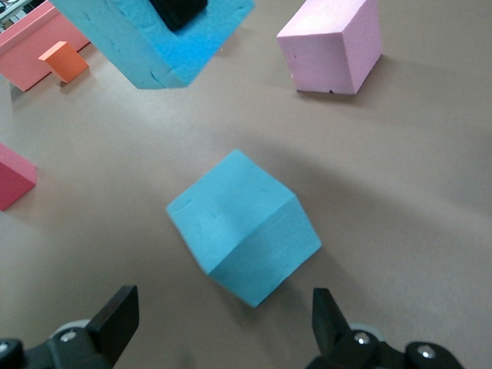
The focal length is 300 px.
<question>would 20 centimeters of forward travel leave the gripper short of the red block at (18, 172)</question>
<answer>Yep</answer>
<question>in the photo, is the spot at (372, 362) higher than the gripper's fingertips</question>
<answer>Nope.</answer>
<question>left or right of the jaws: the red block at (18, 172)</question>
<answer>I'd say left.</answer>
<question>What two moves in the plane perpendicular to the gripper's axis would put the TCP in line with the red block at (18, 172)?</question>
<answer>Shift 30.9 centimeters left and 4.9 centimeters up.</answer>
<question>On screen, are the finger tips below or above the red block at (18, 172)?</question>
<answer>In the image, the finger tips are below the red block at (18, 172).</answer>
